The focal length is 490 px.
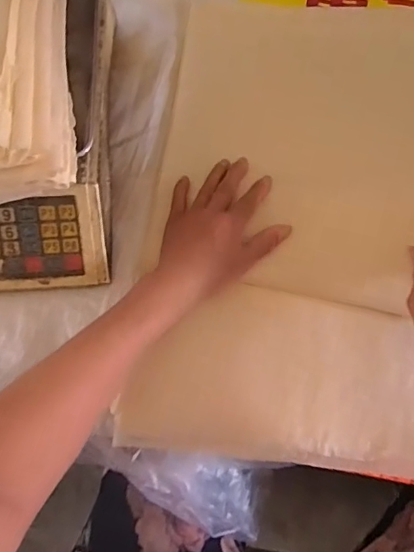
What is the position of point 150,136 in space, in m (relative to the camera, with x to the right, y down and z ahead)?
(-0.063, -0.161, 0.529)

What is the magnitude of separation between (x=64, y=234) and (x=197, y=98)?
0.734ft

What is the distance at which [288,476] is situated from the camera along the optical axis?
3.068 feet

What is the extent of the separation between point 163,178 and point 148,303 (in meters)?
0.17

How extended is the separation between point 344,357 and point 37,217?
0.30m

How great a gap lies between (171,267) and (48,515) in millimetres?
653

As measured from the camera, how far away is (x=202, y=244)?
0.44m

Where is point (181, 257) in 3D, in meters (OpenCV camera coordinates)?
(-0.023, -0.022, 0.436)

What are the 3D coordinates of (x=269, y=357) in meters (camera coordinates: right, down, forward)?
(0.057, 0.068, 0.454)

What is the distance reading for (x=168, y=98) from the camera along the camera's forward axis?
21.28 inches

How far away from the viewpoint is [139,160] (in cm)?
52.1

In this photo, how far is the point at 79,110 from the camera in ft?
1.40

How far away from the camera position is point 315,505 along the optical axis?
0.92 metres

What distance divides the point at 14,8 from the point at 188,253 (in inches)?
9.66

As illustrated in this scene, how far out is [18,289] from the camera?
465 millimetres

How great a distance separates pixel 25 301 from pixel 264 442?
25.0 cm

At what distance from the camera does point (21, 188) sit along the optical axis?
365 millimetres

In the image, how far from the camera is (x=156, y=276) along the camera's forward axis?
427 millimetres
